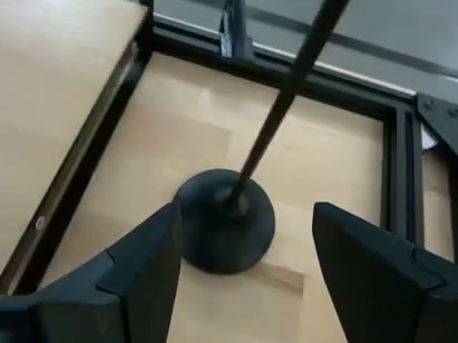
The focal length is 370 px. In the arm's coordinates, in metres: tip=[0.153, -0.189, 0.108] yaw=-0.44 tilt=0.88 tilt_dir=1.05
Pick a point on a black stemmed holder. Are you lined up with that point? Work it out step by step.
Black stemmed holder: at (225, 221)
Where the gripper would land if it went straight down: (218, 295)
Gap right in the image ≈ 0.003 m
Gap up in the image ≈ 0.042 m
Image right, in the arm's axes = (cos(yaw), sin(yaw)) = (cos(-0.44), sin(-0.44)) = (0.905, -0.426)
Image up, in the arm's axes = (-sin(yaw), cos(yaw)) = (0.426, 0.905)
Move = gap right · image right + gap up · image up = 0.003 · (0.905, -0.426) + 0.042 · (0.426, 0.905) = (0.021, 0.037) m
Target = tip + move = (0.153, -0.189) + (0.021, 0.037) = (0.174, -0.152) m
Length of the move = √(0.021² + 0.037²) = 0.043 m
Lined up (within 0.02 m)? 0.043 ≥ 0.02, so no
